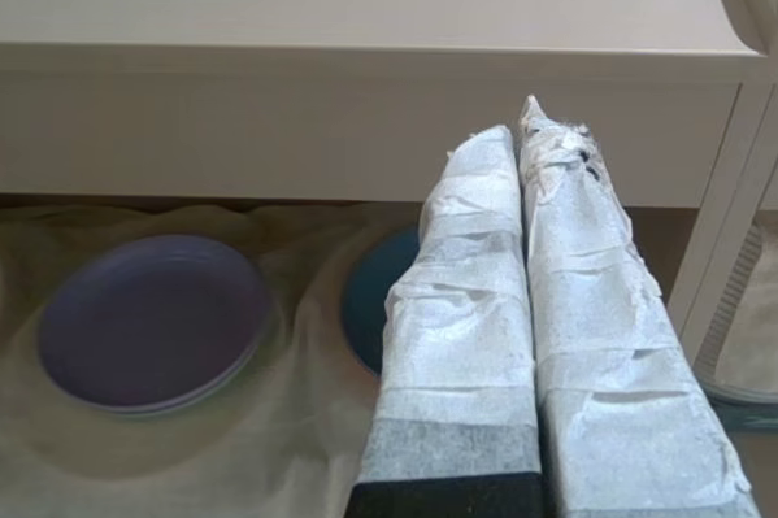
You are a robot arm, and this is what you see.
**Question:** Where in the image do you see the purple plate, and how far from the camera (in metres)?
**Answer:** (155,321), 0.740 meters

